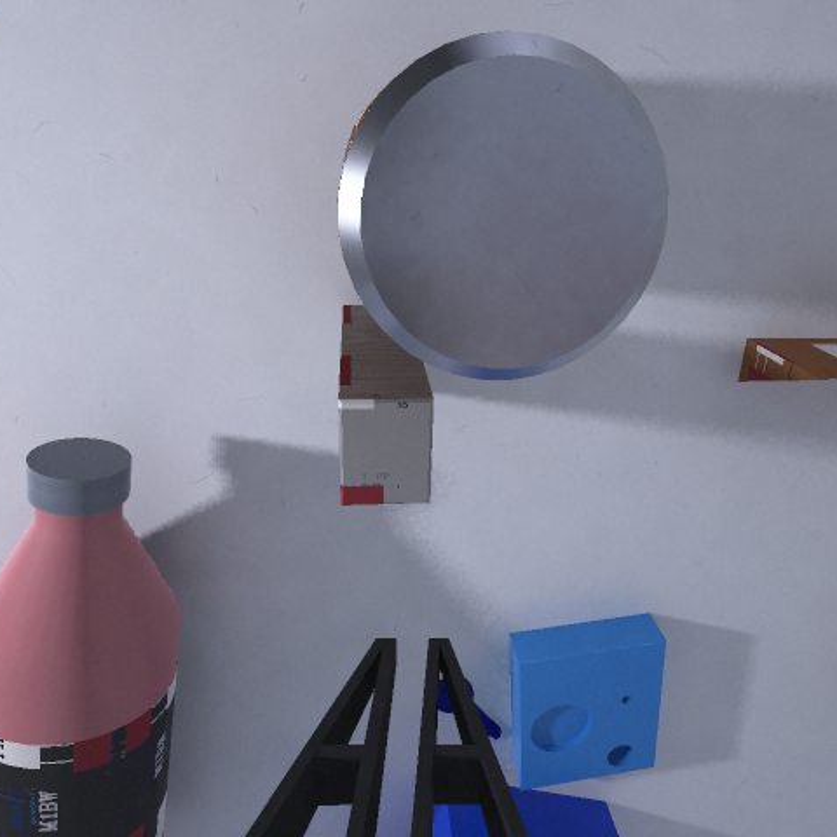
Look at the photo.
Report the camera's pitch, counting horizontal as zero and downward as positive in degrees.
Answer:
66
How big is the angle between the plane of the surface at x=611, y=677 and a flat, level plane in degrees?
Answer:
0
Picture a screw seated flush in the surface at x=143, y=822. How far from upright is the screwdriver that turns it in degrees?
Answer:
62
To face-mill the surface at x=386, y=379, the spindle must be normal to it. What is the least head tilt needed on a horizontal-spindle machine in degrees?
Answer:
0
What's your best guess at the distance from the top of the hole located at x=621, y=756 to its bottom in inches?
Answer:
0.4
